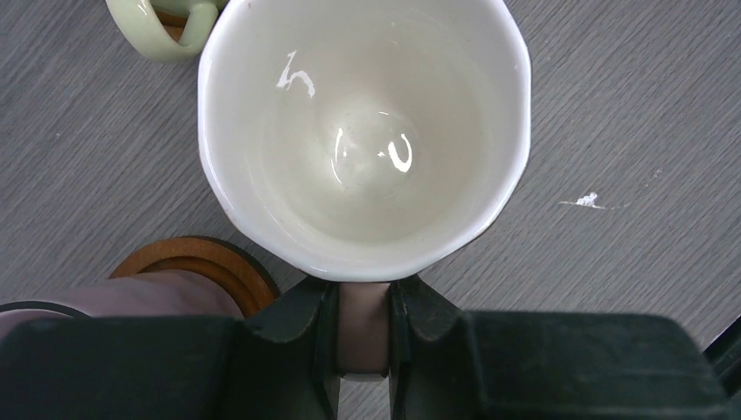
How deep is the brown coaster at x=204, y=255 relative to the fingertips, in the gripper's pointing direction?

Around 31 mm

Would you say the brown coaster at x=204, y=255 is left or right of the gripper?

Left

